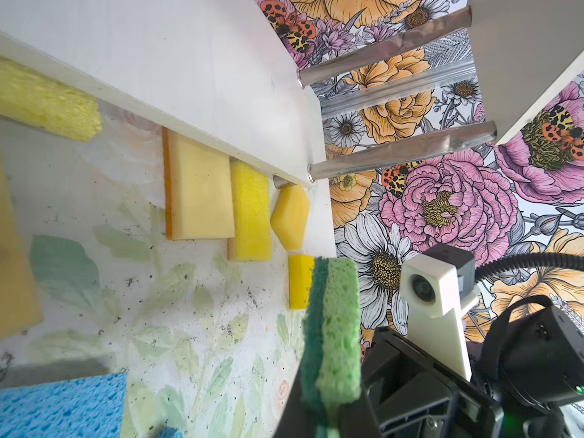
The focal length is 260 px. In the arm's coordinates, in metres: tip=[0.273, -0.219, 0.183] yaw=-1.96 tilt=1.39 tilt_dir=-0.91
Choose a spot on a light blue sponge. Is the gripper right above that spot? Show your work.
Light blue sponge: pixel (65, 416)
Going straight down, the gripper lands at: (23, 371)
Error right in the picture ≈ 0.019 m
Error up in the picture ≈ -0.019 m
Picture right, in the arm's axes = (cos(yaw), sin(yaw)) = (cos(-1.96), sin(-1.96)) = (-0.379, -0.925)
Picture up, in the arm's axes = (-sin(yaw), cos(yaw)) = (0.925, -0.379)
Move = error right × picture right + error up × picture up = 0.019 × (-0.379, -0.925) + (-0.019) × (0.925, -0.379) = (-0.025, -0.010) m
Goal = tip + move = (0.273, -0.219) + (-0.025, -0.010) = (0.248, -0.229) m
Distance to move = √((-0.025)² + (-0.010)²) = 0.027 m
Lined up (within 0.02 m)? 0.027 ≥ 0.02, so no
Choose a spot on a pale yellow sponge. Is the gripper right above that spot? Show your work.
Pale yellow sponge: pixel (63, 105)
Going straight down, the gripper lands at: (23, 371)
Error right in the picture ≈ -0.060 m (as if seen from straight overhead; perspective puts the point's pixel right of the landing spot)
Error up in the picture ≈ 0.116 m
Picture right, in the arm's axes = (cos(yaw), sin(yaw)) = (cos(-1.96), sin(-1.96)) = (-0.379, -0.925)
Picture up, in the arm's axes = (-sin(yaw), cos(yaw)) = (0.925, -0.379)
Move = error right × picture right + error up × picture up = -0.060 × (-0.379, -0.925) + 0.116 × (0.925, -0.379) = (0.130, 0.012) m
Goal = tip + move = (0.273, -0.219) + (0.130, 0.012) = (0.403, -0.207) m
Distance to move = √(0.130² + 0.012²) = 0.131 m
Lined up (within 0.02 m)? 0.131 ≥ 0.02, so no
